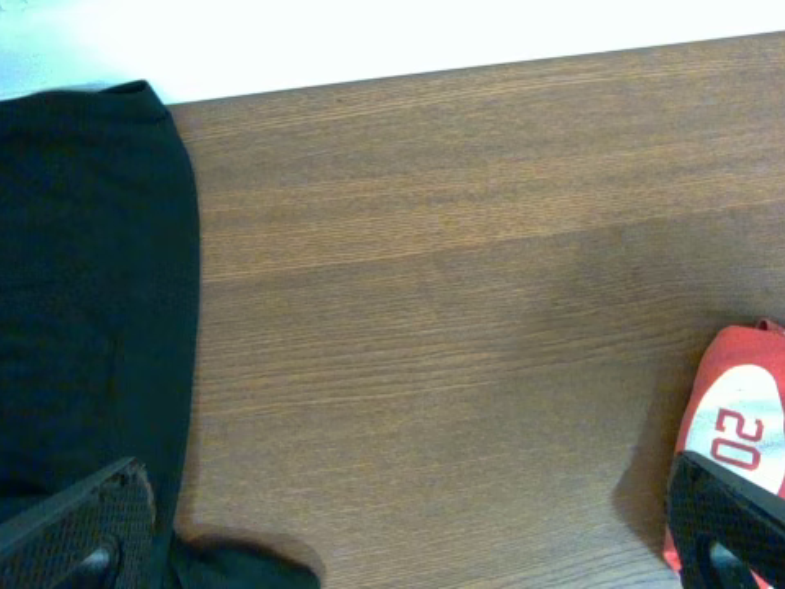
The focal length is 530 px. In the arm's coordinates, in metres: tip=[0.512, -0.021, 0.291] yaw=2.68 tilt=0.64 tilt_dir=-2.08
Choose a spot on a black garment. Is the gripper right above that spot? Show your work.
Black garment: pixel (43, 197)
Where the gripper would land: (398, 416)
Error right in the picture ≈ -0.270 m
Error up in the picture ≈ 0.159 m
Picture right, in the arm's axes = (cos(yaw), sin(yaw)) = (cos(2.68), sin(2.68)) = (-0.895, 0.445)
Picture up, in the arm's axes = (-sin(yaw), cos(yaw)) = (-0.445, -0.895)
Move = error right * picture right + error up * picture up = -0.270 * (-0.895, 0.445) + 0.159 * (-0.445, -0.895) = (0.171, -0.262) m
Goal = tip + move = (0.512, -0.021) + (0.171, -0.262) = (0.683, -0.283) m
Length of the move = sqrt(0.171^2 + (-0.262)^2) = 0.313 m
Lined up (within 0.02 m)? 0.313 >= 0.02, so no
